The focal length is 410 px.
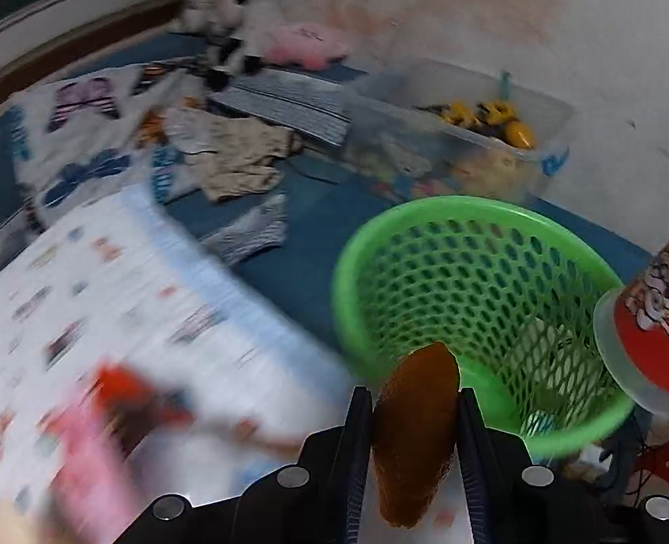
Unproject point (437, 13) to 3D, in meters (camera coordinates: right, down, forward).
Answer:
(0.215, -0.620, 0.821)

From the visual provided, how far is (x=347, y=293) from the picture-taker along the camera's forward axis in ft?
0.991

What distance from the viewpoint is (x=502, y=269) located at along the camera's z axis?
0.429 m

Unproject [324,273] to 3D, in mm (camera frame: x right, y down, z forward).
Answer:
(-19, 2, 765)

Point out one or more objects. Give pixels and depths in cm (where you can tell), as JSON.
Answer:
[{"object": "green mesh basket", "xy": [384, 256]}, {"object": "pink packet", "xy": [86, 471], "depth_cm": 14.6}]

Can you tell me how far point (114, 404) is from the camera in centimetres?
22.8

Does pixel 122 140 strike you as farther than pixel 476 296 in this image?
Yes

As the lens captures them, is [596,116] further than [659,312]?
Yes

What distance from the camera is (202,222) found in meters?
0.901

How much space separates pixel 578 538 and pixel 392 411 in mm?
66

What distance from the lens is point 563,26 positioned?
64.4 cm

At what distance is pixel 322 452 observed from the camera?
0.284 feet

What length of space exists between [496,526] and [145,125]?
1152mm

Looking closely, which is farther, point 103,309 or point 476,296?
point 476,296

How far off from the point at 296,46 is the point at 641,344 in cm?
110.6

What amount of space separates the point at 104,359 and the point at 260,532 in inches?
11.80

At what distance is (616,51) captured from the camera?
0.594 m

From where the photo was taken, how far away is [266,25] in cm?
103.3
